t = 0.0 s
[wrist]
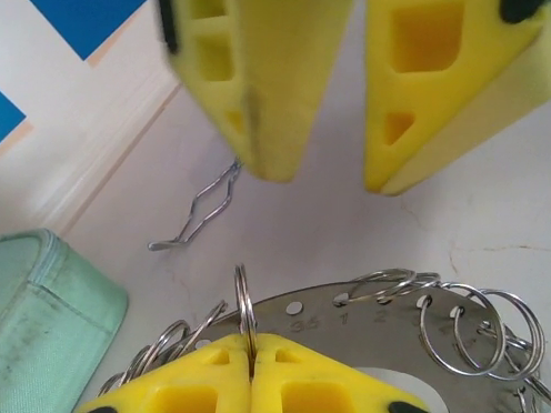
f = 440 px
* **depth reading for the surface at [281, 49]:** 3.8 inches
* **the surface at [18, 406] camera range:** 11.0 inches
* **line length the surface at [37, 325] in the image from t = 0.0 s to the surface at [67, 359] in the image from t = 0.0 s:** 1.4 inches
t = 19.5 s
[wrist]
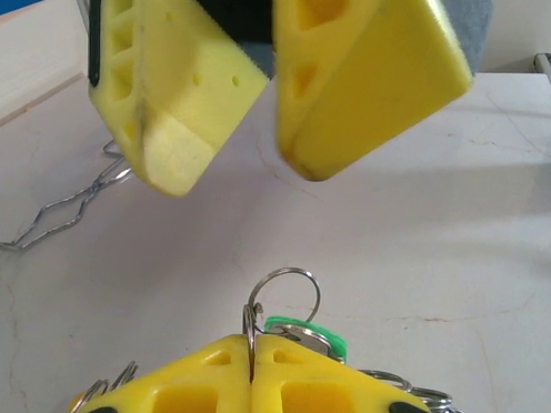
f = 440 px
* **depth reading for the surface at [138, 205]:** 16.2 inches
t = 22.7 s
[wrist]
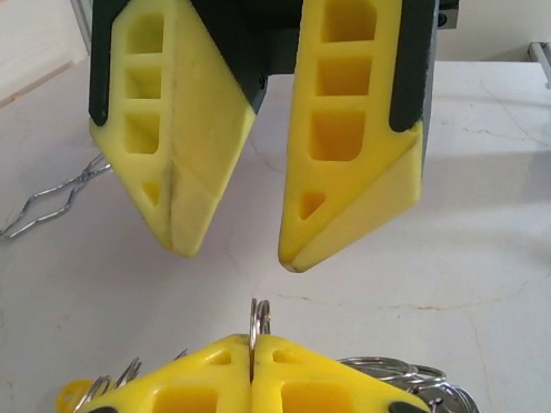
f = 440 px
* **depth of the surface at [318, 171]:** 3.5 inches
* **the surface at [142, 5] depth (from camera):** 4.0 inches
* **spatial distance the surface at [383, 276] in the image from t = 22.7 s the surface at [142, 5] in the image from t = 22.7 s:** 9.7 inches
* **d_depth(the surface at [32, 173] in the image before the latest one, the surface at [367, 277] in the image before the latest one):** 6.5 inches
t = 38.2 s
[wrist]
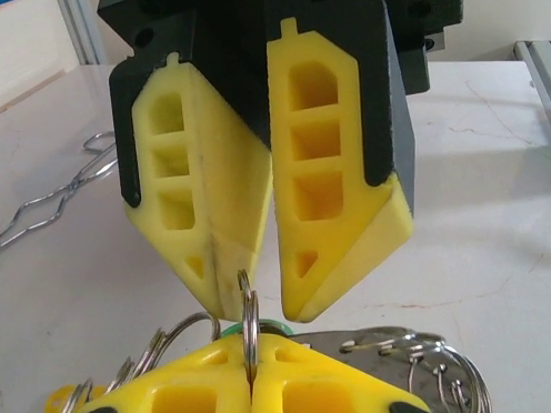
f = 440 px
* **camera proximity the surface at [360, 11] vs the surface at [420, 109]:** The surface at [360, 11]
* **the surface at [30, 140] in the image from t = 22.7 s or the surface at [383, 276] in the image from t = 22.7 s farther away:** The surface at [30, 140] in the image from t = 22.7 s
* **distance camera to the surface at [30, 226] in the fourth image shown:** 15.2 inches
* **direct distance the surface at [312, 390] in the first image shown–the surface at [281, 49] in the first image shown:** 2.8 inches
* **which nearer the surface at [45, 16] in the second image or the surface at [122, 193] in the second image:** The surface at [122, 193] in the second image
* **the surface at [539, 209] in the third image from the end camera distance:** 14.2 inches
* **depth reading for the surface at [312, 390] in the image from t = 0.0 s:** 2.9 inches
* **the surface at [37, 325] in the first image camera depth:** 11.7 inches
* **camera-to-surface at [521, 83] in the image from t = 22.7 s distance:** 20.6 inches
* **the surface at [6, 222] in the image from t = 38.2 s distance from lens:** 15.5 inches
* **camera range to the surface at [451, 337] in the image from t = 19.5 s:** 10.7 inches
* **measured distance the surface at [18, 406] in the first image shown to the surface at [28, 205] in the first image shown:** 13.3 inches
